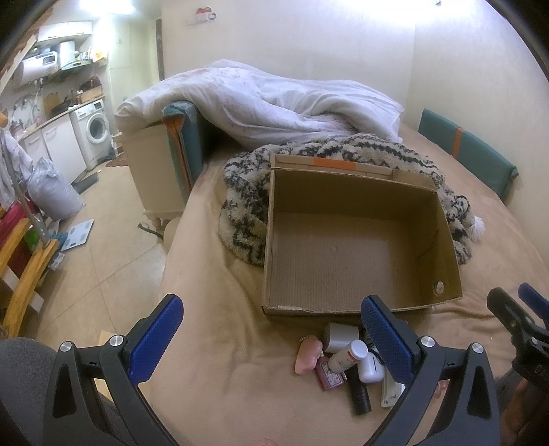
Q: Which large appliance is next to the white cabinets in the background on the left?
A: A white washing machine
Q: Next: pixel <140, 87> or the black tube near <359, 395>, which is closer to the camera?
A: the black tube near <359, 395>
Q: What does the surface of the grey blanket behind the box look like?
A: It is fluffy, with a mottled pattern of dark and light grey.
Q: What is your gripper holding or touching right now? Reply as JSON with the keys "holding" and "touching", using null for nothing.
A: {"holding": null, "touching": null}
